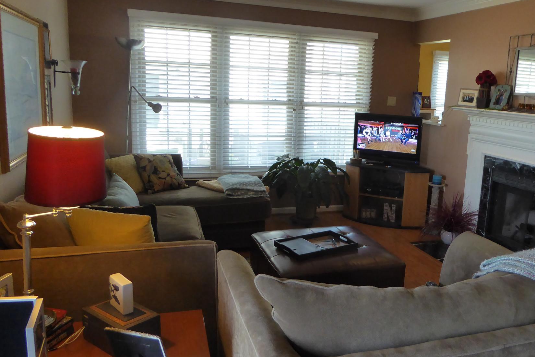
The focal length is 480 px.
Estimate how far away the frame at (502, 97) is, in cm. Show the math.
Endpoints: (500, 84), (500, 109)
Physical size ≈ 22.4 cm
Size in pixels = 109 - 84 = 25 px
Distance from the camera = focal length · physical size / size in pixels = 480 · 22.4 / 25 = 430.1 cm
